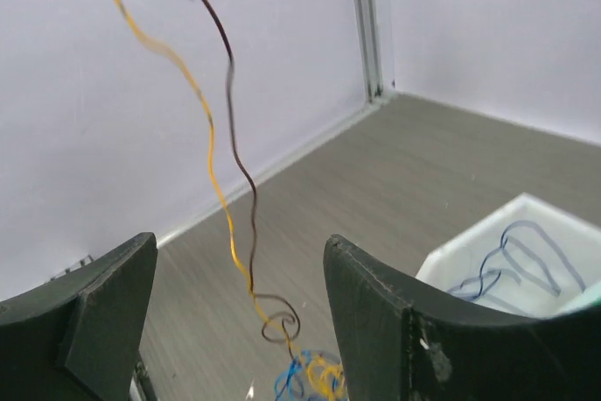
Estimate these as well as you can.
- Depth estimate for the white bin at (551, 256), please.
- approximately 40.9 cm
- What's the lateral misalignment of the white bin at (551, 256) relative to the jaws?
- right by 33.9 cm
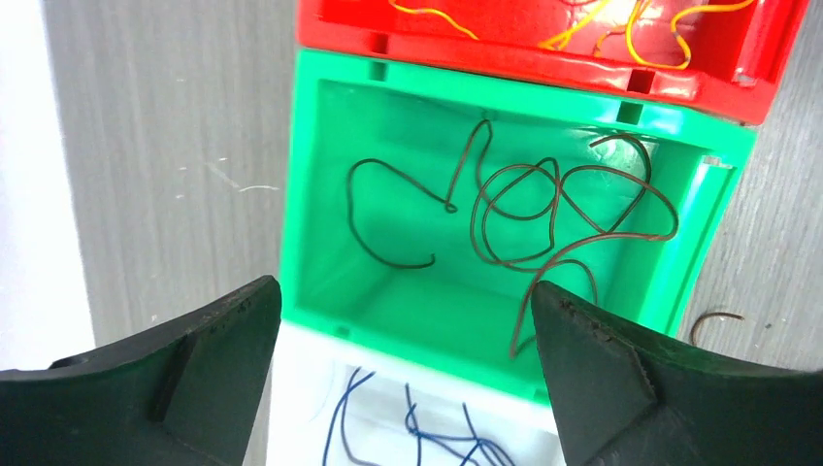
- Depth estimate for the green bin at (392, 112), please.
- approximately 22.9 cm
- What's the lateral misalignment of the green bin at (392, 112) relative to the jaws?
- left by 0.8 cm
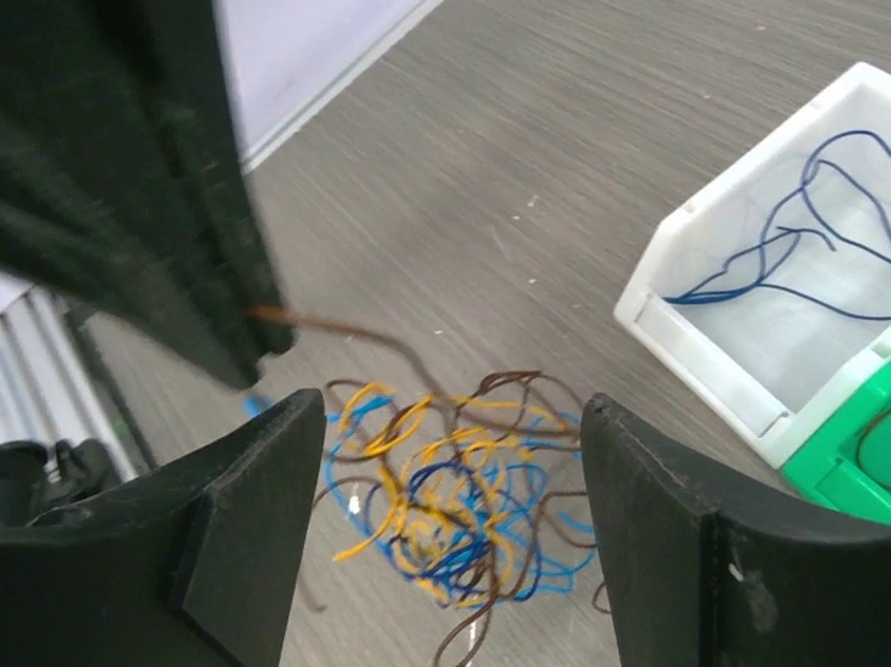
- Depth estimate for the white bin at (769, 355), please.
- approximately 35.2 cm
- What's the lateral misalignment of the white bin at (769, 355) relative to the jaws?
- right by 18.0 cm
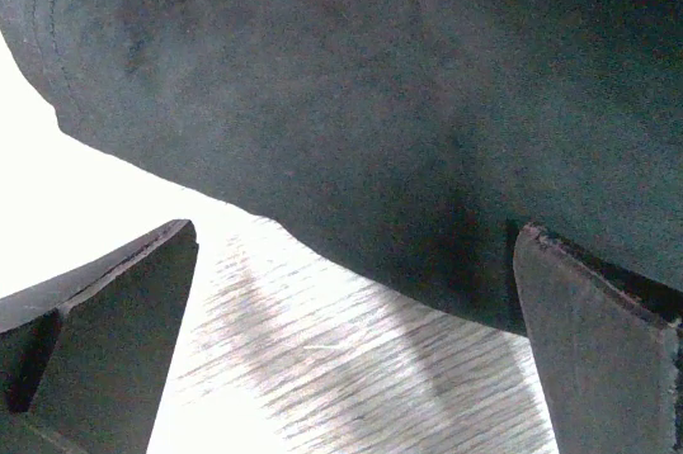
- Depth estimate for the black garment at (354, 53), please.
- approximately 16.8 cm
- What's the lateral misalignment of the black garment at (354, 53) relative to the jaws?
- right by 0.1 cm
